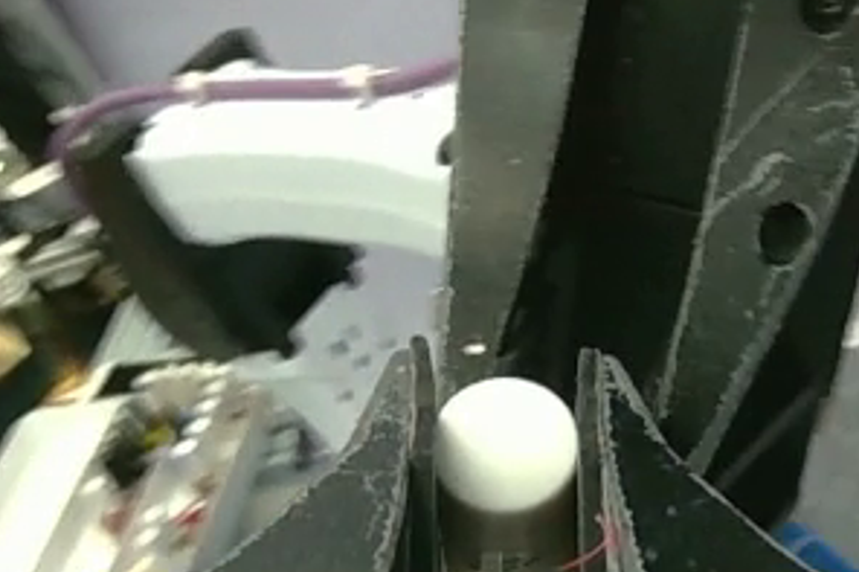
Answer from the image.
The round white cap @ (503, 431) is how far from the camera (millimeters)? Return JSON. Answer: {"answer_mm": 117}
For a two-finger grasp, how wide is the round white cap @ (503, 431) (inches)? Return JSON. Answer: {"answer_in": 0.6}
